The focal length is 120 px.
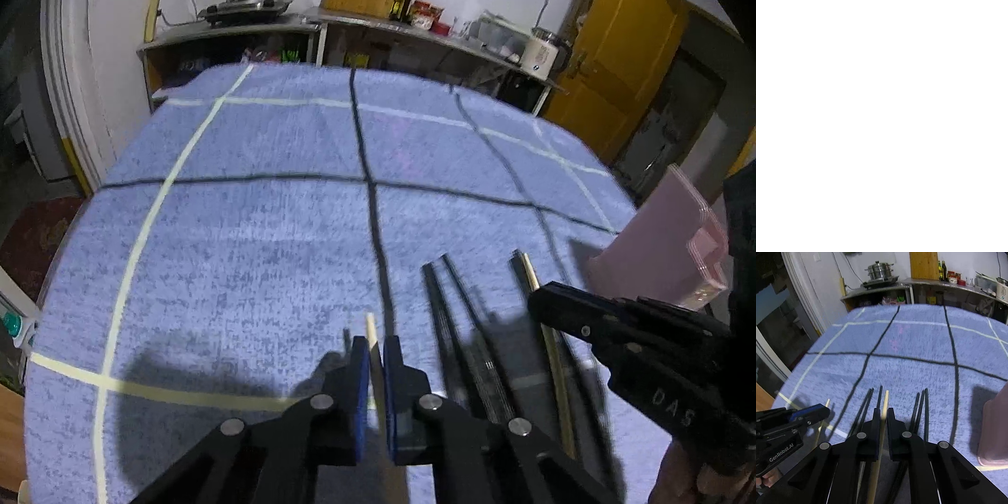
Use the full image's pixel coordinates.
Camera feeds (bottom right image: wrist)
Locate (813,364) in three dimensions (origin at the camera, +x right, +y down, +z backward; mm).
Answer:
(-176, -35, -273)

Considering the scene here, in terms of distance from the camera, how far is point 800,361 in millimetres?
306

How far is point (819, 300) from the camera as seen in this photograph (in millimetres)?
841

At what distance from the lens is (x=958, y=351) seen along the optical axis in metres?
0.194

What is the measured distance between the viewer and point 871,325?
327mm

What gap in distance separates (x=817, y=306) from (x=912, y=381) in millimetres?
1179

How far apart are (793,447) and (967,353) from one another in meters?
0.295

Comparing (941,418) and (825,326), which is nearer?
(941,418)

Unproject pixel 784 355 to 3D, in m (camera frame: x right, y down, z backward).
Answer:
(-2.365, -0.580, -2.137)

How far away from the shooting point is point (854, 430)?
0.504 feet

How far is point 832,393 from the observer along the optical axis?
203 millimetres

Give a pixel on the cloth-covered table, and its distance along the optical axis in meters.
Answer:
[912,372], 0.192 meters

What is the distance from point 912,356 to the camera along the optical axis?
0.699ft

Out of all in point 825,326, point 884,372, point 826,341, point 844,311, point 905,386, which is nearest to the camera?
point 905,386

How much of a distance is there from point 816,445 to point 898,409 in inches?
5.55

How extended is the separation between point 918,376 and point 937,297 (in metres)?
1.328

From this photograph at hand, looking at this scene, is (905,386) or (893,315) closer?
(905,386)

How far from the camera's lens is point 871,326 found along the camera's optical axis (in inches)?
12.70

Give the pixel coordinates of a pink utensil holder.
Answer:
(1007, 410)
